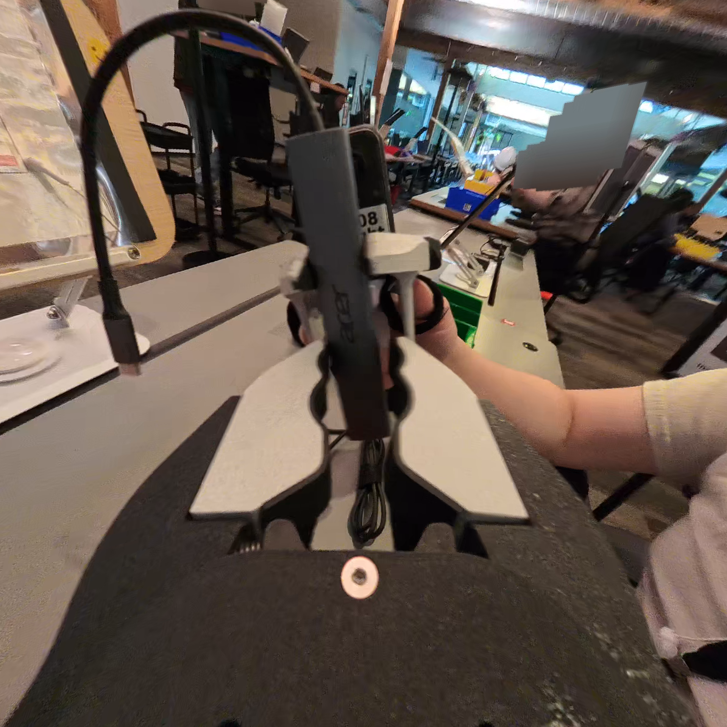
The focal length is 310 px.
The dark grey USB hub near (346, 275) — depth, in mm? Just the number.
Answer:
115
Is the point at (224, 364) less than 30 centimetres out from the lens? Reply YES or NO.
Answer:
NO.
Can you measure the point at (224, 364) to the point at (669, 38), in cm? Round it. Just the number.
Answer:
658
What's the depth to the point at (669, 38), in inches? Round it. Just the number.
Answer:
149
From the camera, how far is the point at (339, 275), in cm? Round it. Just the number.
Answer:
12
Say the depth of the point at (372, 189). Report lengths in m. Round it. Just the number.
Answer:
0.22
